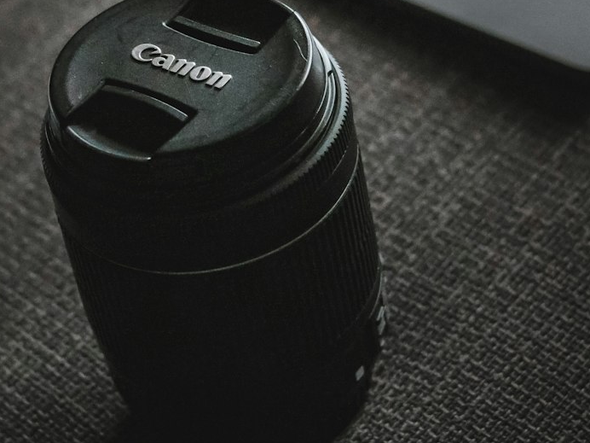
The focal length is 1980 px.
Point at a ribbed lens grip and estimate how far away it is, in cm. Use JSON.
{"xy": [245, 331], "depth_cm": 44.7}
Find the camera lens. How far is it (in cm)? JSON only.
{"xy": [218, 218], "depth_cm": 42.4}
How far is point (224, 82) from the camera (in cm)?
43.5
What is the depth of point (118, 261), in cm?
43.6
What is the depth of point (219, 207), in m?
0.42
